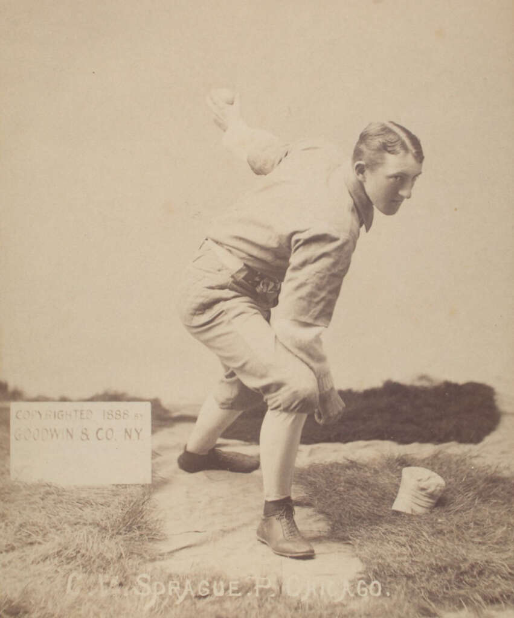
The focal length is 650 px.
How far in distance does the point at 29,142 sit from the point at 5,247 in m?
0.32

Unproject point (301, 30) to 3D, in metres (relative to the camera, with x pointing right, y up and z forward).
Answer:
(0.13, 0.82, 1.93)

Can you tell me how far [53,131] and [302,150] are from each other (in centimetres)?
76

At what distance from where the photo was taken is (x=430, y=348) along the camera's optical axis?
191 cm

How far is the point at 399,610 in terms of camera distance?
5.51ft

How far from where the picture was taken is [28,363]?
1.93 metres

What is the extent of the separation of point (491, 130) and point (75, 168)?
1.25 meters

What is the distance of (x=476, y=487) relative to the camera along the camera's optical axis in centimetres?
191

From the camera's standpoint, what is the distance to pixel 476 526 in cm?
182

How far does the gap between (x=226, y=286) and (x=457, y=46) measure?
0.99 m

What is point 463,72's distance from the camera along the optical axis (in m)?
1.93

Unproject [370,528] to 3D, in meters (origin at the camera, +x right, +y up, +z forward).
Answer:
(0.32, -0.61, 1.81)

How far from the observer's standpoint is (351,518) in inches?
72.9

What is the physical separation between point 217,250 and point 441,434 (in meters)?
0.87

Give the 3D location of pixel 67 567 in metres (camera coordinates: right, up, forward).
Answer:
(-0.51, -0.69, 1.75)

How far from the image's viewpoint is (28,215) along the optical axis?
195cm

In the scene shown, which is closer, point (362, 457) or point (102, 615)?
point (102, 615)

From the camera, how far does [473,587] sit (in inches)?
67.1

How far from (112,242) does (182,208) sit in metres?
0.23
